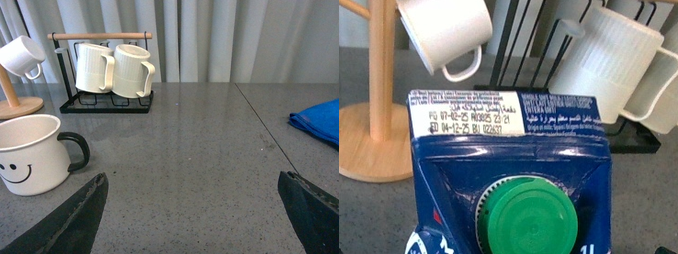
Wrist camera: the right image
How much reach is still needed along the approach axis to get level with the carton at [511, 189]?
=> about 13 mm
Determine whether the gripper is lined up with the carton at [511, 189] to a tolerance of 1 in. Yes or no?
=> yes
